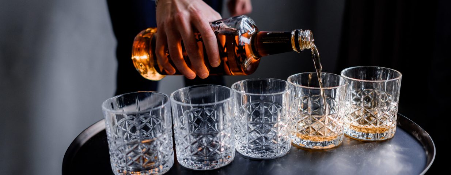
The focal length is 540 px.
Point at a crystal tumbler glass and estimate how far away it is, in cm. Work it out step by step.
Pixel: (204, 126)
Edges: (201, 85), (206, 169)
Size in the image = √((206 − 201)² + (169 − 85)²) = 84 px
Actual size ≈ 10.0 cm
Depth = focal length × actual size ÷ size in the image = 540 × 10.0 ÷ 84 = 64.3 cm
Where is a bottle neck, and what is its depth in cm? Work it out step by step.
Pixel: (282, 42)
Edges: (253, 44), (313, 38)
Size in the image = √((313 − 253)² + (44 − 38)²) = 60 px
Actual size ≈ 7.6 cm
Depth = focal length × actual size ÷ size in the image = 540 × 7.6 ÷ 60 = 68.4 cm
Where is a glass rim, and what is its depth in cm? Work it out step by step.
Pixel: (135, 112)
Edges: (102, 106), (169, 100)
Size in the image = √((169 − 102)² + (106 − 100)²) = 67 px
Actual size ≈ 7.8 cm
Depth = focal length × actual size ÷ size in the image = 540 × 7.8 ÷ 67 = 62.9 cm
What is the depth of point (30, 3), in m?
0.91
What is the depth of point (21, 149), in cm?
94.9
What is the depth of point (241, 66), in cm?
71.9
